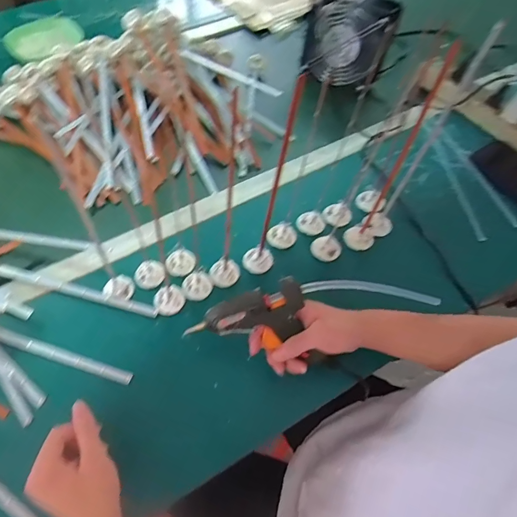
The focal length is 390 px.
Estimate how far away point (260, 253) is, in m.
0.404
